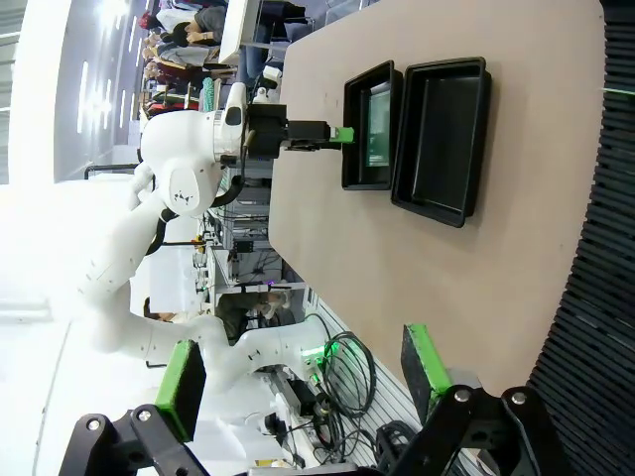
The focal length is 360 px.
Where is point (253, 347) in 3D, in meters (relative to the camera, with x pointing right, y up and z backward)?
(-0.177, -0.275, -0.949)

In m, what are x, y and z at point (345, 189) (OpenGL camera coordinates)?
(0.047, 0.097, -0.612)

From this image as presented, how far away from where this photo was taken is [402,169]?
46.4cm

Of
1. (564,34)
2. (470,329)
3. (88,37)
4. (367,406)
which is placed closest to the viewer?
(564,34)

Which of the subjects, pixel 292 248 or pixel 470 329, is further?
pixel 292 248

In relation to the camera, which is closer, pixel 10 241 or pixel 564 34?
pixel 564 34

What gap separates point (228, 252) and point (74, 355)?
2160mm

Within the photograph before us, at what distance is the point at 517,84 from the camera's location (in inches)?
12.24

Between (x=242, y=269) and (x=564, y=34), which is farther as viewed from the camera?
(x=242, y=269)

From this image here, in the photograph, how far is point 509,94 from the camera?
1.057 ft

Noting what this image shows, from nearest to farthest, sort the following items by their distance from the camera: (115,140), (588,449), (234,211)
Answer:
(588,449) → (234,211) → (115,140)

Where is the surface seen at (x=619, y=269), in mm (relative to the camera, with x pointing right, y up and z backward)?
(235, -18, -212)

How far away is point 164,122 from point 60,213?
3635 mm

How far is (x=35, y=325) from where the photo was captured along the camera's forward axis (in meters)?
3.191

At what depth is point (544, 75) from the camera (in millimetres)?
278

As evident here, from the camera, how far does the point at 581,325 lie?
0.796 ft

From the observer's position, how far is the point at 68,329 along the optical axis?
336.8 centimetres

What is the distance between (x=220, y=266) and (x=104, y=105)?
154.92 inches

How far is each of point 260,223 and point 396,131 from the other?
2.325 metres

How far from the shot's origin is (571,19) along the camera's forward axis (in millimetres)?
234

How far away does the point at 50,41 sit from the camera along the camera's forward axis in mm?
2498

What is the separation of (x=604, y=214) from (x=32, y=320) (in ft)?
15.479

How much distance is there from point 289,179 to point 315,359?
0.510 m
